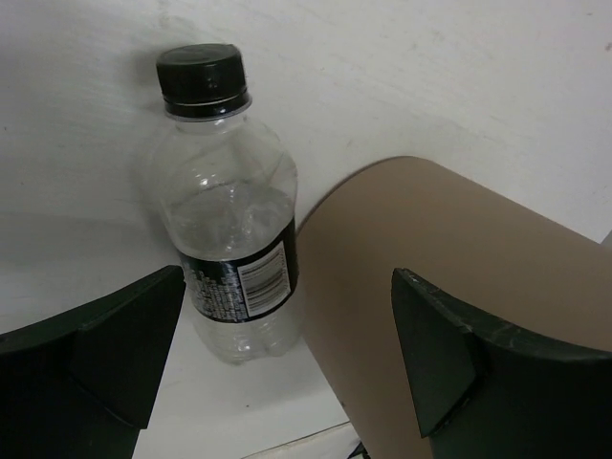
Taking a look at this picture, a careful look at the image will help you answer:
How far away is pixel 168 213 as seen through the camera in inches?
6.05

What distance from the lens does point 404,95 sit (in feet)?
0.727

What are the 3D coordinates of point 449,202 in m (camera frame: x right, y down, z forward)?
(0.079, -0.016, 0.195)

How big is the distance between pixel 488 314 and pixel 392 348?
7.2cm

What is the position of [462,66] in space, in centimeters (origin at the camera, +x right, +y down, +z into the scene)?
(10.2, -10.4, 23.2)

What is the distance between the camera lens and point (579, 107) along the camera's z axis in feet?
1.082

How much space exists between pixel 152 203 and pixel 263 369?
0.634 feet

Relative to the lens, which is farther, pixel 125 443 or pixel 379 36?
pixel 379 36

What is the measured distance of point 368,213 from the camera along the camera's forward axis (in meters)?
0.207

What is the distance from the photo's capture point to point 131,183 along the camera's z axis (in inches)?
6.71

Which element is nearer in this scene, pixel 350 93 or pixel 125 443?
pixel 125 443

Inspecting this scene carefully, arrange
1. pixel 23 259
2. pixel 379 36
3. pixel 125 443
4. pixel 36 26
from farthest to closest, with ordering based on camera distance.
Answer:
pixel 379 36 → pixel 23 259 → pixel 36 26 → pixel 125 443

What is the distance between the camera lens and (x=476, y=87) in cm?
24.9

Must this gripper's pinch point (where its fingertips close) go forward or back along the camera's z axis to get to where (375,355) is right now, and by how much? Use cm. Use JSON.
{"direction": "forward", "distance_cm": 2.1}

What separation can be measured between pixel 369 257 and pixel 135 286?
11.2 centimetres

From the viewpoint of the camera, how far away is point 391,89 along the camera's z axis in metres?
0.215

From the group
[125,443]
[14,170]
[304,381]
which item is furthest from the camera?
[304,381]

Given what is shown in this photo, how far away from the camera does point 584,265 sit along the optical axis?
0.148 metres

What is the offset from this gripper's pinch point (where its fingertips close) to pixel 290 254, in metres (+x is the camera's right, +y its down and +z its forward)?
(0.001, -0.007, 0.027)

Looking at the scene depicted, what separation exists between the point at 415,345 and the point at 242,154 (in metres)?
0.090

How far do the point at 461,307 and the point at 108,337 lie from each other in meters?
0.091

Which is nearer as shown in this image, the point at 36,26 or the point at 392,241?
the point at 36,26

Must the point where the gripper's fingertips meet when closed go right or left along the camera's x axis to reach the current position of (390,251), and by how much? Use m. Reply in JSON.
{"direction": "right", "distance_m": 0.050}

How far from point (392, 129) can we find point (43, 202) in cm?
19.0

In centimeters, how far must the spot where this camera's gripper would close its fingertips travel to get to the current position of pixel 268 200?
3.1

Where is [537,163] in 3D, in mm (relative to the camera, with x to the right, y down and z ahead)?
(226, -65, 352)

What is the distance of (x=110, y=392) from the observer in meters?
0.095
